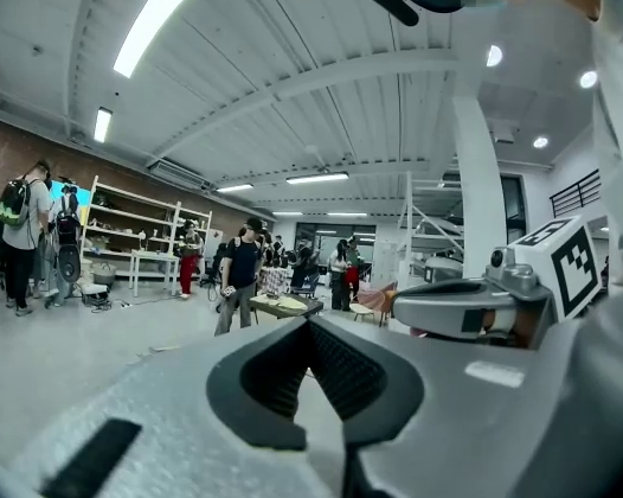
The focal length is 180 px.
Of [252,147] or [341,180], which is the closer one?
[252,147]

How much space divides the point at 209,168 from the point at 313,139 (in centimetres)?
288.5

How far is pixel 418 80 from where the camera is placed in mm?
1142

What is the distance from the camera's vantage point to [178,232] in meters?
3.948

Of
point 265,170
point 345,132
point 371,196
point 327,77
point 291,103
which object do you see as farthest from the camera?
point 371,196

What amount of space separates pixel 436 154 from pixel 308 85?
77.70 inches

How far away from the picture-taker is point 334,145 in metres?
2.535

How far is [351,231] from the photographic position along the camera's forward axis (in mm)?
4992

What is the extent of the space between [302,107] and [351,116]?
617 millimetres

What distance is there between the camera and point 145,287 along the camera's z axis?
9.249 ft

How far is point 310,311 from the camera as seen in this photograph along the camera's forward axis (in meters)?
1.729

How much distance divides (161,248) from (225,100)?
378.6 cm

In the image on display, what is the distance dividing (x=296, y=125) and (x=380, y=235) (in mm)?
3920

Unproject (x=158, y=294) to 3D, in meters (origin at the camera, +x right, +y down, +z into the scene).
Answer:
(-2.878, 0.939, 2.739)

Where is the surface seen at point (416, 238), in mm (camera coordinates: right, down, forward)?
(918, -74, 1458)

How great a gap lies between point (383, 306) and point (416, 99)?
122.39 inches

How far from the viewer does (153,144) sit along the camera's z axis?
248.3cm

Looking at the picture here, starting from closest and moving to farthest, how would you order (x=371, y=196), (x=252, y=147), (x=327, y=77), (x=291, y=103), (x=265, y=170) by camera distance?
(x=327, y=77) → (x=291, y=103) → (x=252, y=147) → (x=265, y=170) → (x=371, y=196)

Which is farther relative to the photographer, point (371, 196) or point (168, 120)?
point (371, 196)

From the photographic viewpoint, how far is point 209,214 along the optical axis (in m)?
4.871

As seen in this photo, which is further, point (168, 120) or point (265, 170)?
point (265, 170)

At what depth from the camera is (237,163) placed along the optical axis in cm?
338.9

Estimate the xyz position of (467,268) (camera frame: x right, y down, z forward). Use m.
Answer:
(1.159, 0.172, 1.114)
